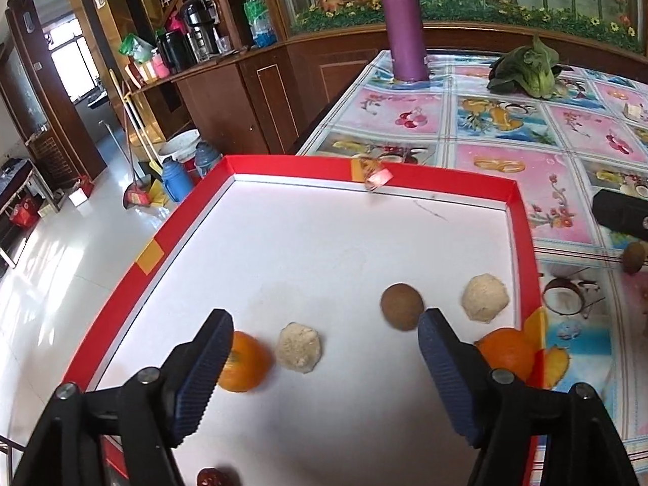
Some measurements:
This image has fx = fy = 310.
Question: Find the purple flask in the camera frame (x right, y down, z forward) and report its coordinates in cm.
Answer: (12.2, -32.8, 39.0)

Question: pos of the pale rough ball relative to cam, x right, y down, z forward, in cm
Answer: (-1.3, 5.8, 14.9)

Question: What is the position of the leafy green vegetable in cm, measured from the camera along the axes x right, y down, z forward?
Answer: (29.5, -23.3, 32.3)

